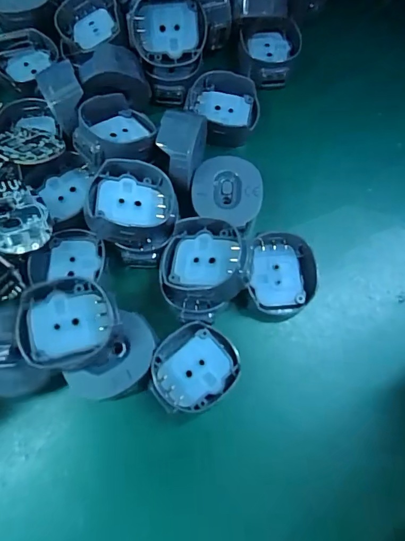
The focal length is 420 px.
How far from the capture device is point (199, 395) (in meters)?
0.131

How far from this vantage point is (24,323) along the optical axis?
0.397ft

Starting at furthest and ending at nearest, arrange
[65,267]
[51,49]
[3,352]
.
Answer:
1. [51,49]
2. [65,267]
3. [3,352]

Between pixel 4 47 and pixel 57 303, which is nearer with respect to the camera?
pixel 57 303

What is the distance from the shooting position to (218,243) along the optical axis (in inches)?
5.31

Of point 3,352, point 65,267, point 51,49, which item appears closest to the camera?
point 3,352

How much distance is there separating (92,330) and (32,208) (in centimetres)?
4.6

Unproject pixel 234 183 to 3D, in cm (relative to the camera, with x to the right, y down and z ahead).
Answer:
(1.1, -3.1, 14.8)

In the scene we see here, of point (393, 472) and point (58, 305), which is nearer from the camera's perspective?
point (58, 305)

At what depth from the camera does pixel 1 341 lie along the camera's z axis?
12.5cm

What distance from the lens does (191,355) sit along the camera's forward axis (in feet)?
0.442

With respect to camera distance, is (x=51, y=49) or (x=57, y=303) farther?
(x=51, y=49)

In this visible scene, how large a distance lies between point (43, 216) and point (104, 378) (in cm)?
5.6

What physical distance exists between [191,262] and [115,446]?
0.463 feet

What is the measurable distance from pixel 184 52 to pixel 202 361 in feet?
0.382

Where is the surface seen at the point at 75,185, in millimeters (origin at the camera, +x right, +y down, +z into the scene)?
(-47, -31, 154)

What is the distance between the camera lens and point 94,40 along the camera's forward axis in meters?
0.164

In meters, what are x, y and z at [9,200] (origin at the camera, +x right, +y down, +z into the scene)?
(-0.061, -0.022, 0.133)

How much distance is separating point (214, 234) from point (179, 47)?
0.259 ft

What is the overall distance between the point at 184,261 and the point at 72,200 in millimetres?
50

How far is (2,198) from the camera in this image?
0.435ft

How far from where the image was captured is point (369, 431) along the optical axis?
0.556 feet

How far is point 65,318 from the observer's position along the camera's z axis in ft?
0.404
